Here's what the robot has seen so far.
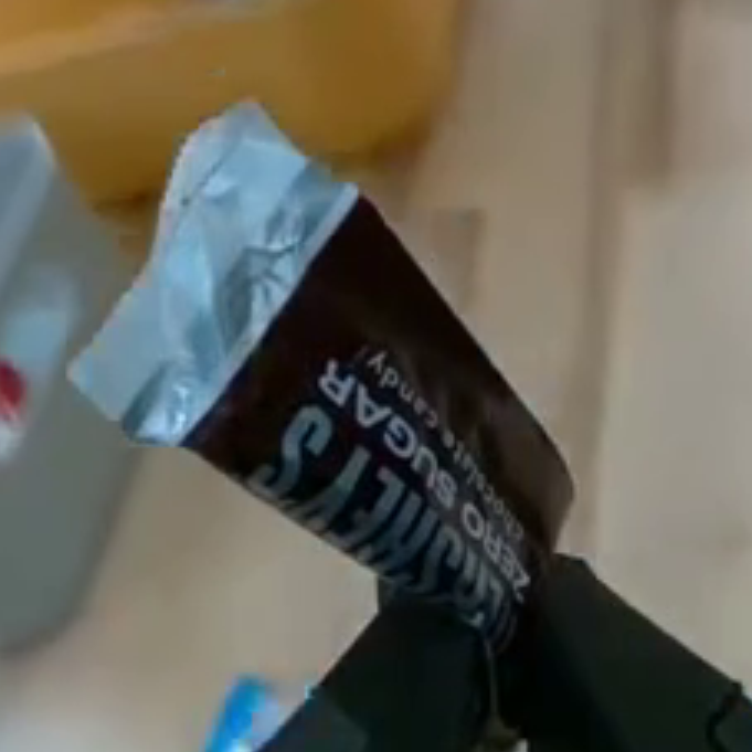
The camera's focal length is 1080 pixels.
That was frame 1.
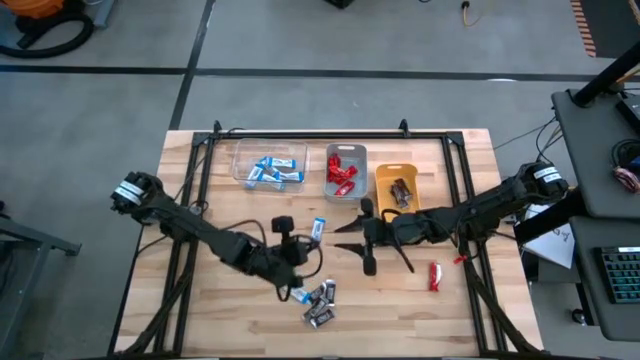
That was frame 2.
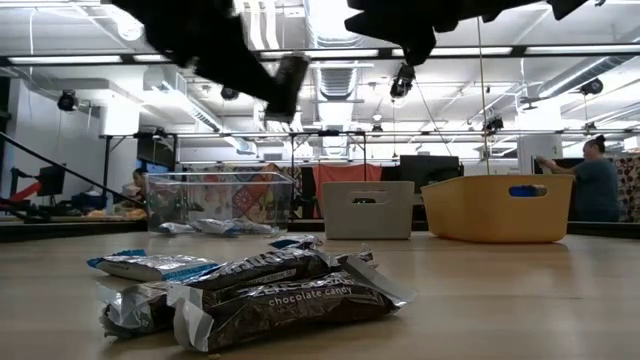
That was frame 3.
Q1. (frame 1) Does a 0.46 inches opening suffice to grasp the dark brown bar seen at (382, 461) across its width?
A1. no

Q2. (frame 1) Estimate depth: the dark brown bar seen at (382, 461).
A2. about 3.3 inches

